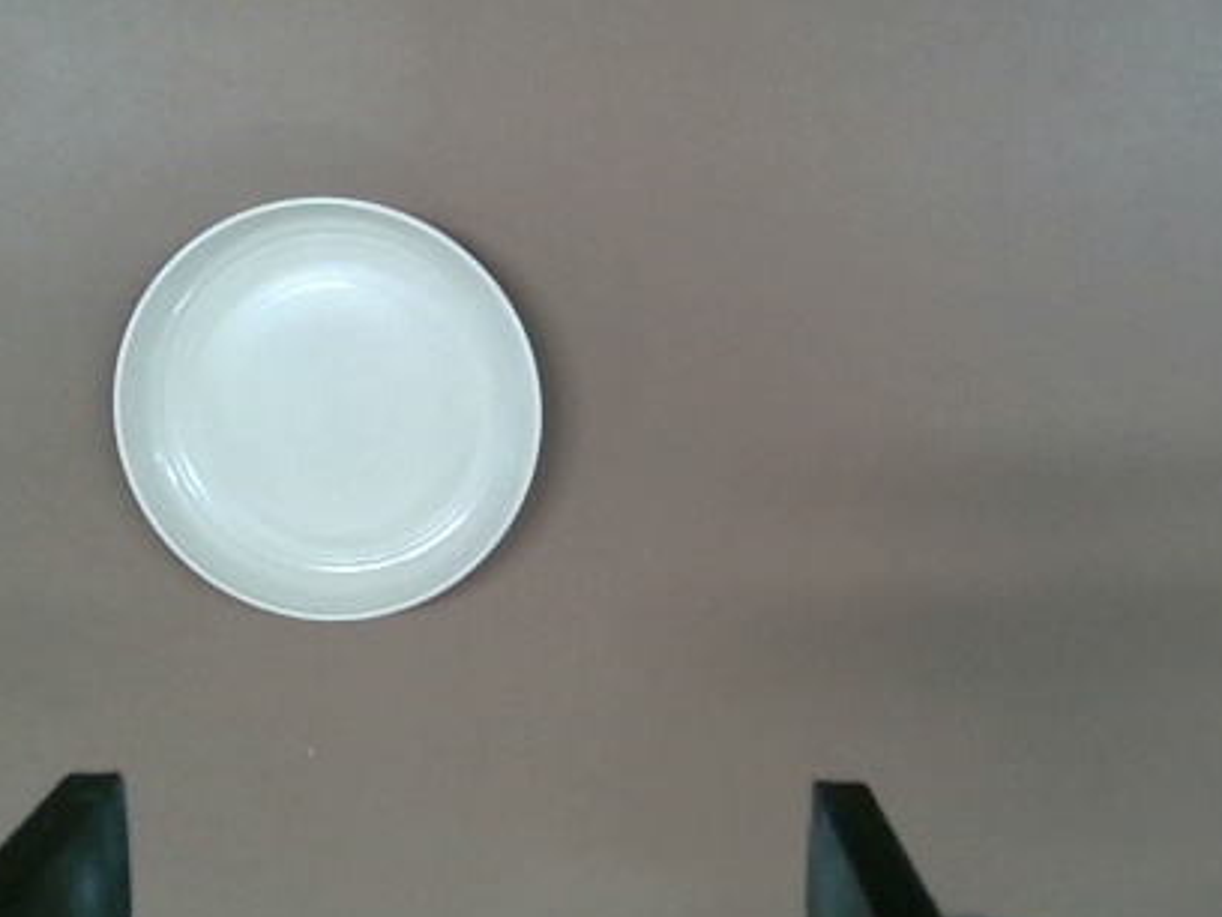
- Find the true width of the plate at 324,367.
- About 19.8 centimeters across.
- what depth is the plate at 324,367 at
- Roughly 55.2 centimeters.
